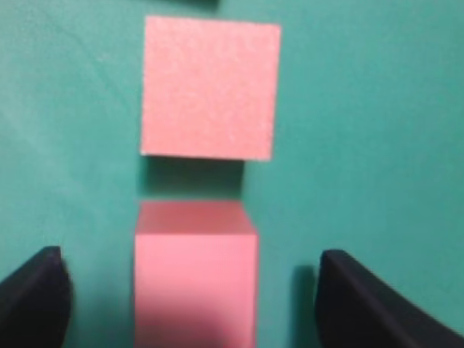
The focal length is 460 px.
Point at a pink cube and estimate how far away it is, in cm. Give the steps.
Position in the image: (193, 290)
Endpoints: (133, 278), (257, 278)
Size in pixels = 257 - 133 = 124 px
Physical size ≈ 2.9 cm
Distance = focal length * physical size / size in pixels = 460 * 2.9 / 124 = 10.8 cm
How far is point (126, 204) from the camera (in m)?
0.134
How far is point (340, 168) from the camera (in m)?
0.137
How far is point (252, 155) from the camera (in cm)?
10.3
